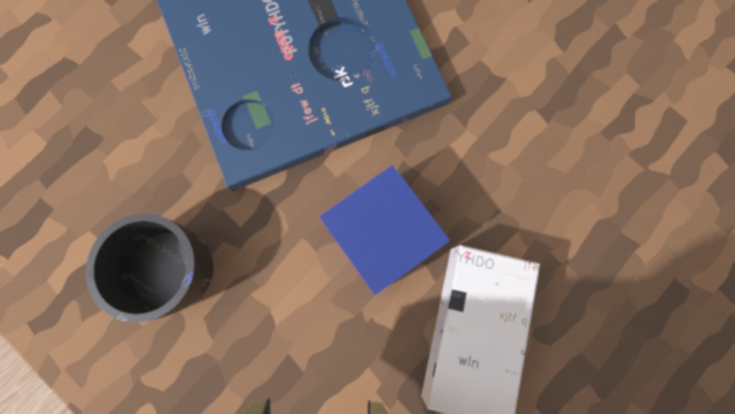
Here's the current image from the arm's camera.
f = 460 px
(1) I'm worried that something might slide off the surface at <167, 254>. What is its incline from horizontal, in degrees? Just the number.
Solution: 0
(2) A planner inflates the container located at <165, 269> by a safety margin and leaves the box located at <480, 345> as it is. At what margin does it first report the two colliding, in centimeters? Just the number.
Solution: 8.9
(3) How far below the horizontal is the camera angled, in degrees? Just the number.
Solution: 80
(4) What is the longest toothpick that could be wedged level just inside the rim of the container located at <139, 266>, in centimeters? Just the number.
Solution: 3.2
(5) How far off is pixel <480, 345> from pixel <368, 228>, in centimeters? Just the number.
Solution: 5.7
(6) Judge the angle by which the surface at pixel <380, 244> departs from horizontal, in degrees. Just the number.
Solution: 0
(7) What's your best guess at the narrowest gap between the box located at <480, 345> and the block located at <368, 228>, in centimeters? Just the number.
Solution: 0.5
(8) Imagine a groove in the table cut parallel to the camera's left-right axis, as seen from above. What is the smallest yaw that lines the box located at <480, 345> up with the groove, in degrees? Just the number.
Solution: 77
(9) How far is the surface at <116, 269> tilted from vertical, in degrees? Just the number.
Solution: 5
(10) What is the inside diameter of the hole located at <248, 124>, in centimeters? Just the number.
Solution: 2.2
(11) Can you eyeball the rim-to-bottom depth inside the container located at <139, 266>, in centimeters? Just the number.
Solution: 2.2
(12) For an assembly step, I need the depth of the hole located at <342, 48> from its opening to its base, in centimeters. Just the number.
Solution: 0.5
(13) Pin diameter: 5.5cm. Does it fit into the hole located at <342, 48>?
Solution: No.
